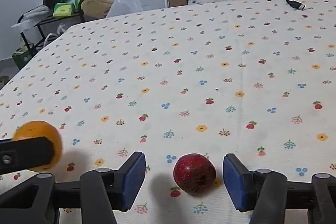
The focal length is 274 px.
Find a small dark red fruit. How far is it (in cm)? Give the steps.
Pixel: (195, 174)
Edges: (180, 188), (209, 159)
Apparent span = sqrt((209 - 180)^2 + (188 - 159)^2) = 41 px
True span: about 2.4 cm
Distance = focal length * true span / apparent span = 274 * 2.4 / 41 = 16.0 cm
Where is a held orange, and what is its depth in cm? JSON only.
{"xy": [36, 130], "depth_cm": 16.8}
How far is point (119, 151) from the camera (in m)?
0.20
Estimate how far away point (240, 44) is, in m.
0.29
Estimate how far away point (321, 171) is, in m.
0.15
